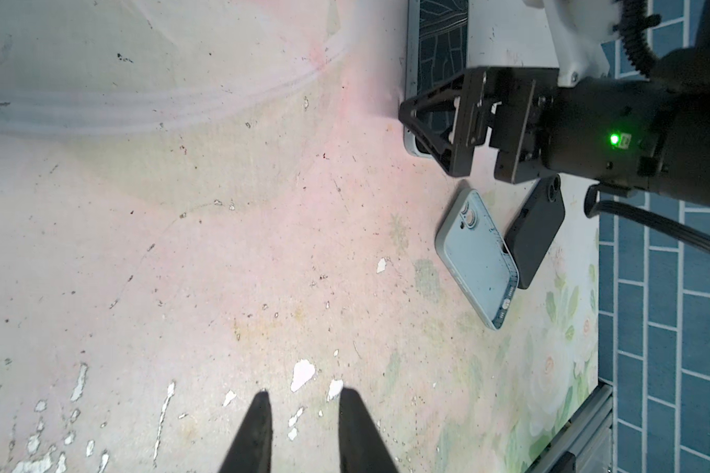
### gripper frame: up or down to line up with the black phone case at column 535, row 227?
Down

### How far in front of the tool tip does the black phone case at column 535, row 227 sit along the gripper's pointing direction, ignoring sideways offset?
Approximately 12.2 inches

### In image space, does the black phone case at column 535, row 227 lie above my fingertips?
Yes

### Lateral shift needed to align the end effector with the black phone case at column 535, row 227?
Right: 11.4 inches

